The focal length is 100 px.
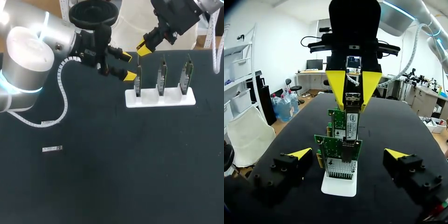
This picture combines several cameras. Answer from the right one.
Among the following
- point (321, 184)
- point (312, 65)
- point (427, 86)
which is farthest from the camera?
point (312, 65)

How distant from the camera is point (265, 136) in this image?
2.618 feet

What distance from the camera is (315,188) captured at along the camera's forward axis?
0.177 meters

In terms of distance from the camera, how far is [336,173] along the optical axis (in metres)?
0.165

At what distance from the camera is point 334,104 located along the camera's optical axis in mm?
576

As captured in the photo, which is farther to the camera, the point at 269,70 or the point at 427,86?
the point at 427,86

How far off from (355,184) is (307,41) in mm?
3681

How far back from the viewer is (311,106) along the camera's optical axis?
0.546 metres

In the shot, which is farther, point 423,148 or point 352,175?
point 423,148

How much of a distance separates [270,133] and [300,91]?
93.33 inches

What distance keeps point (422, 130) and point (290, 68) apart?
2907 millimetres

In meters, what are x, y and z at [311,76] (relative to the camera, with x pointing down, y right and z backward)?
(-1.244, -0.881, -3.223)

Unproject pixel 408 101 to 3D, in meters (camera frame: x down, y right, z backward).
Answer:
(-0.275, 1.716, -1.851)

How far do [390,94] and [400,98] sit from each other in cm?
39.6

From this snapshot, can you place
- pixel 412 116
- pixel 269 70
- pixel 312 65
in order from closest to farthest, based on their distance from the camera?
pixel 412 116 < pixel 269 70 < pixel 312 65

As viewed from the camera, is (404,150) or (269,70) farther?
(269,70)

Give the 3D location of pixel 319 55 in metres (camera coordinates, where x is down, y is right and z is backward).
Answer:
(-1.928, -0.598, -2.934)

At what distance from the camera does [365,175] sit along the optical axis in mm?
205

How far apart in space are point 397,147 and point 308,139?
31.4 centimetres

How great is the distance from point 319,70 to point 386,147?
3.072 metres

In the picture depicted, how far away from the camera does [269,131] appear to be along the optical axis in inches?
31.29

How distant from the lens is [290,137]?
33.0 centimetres

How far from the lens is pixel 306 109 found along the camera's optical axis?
0.528 m
